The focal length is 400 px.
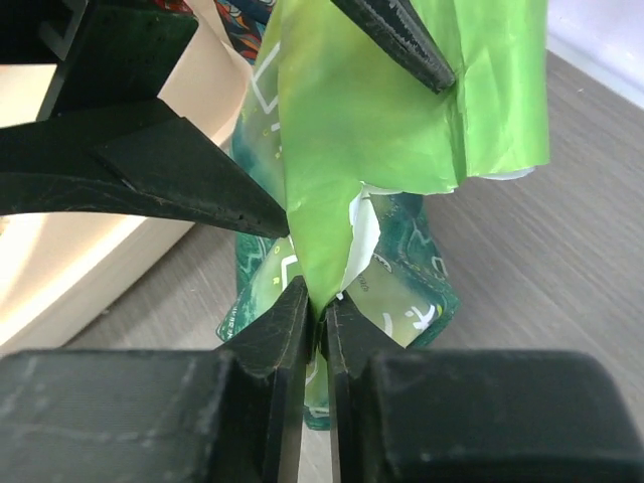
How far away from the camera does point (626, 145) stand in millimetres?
346

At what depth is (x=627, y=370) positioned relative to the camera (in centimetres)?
27.1

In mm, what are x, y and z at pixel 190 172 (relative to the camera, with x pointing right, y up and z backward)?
(-49, 26, -146)

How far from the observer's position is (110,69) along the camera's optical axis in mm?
129

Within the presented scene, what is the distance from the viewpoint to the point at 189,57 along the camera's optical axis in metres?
0.28

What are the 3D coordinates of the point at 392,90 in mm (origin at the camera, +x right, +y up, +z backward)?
(25, 54, -141)

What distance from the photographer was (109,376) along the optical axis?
32mm

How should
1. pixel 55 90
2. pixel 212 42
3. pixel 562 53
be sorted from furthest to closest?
pixel 562 53, pixel 212 42, pixel 55 90

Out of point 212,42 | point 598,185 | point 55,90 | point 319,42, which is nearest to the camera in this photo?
point 55,90

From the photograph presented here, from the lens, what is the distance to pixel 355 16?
10.0 centimetres

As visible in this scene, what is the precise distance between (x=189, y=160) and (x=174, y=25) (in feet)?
0.15

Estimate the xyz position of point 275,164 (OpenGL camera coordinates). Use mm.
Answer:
(-23, 37, -191)

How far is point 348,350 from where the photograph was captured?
0.08 metres

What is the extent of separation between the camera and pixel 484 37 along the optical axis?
12.4 cm

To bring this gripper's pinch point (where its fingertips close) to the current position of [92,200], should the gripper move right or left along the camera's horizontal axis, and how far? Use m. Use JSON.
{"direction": "left", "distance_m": 0.071}

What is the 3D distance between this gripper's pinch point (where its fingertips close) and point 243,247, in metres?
0.10

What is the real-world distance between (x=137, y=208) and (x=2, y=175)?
3.8 cm

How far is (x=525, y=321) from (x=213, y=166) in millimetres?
257

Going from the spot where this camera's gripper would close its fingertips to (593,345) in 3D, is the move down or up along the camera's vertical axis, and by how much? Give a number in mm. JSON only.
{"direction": "down", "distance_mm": 57}

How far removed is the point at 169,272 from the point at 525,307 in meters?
0.30

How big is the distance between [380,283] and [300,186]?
0.183ft

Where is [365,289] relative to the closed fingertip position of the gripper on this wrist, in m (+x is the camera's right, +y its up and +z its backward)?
(0.020, -0.002, -0.013)

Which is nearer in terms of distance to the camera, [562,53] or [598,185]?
[598,185]

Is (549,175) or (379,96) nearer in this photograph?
(379,96)

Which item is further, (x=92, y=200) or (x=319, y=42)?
(x=319, y=42)

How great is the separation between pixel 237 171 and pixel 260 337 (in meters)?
0.10

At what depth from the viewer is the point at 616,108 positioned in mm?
365
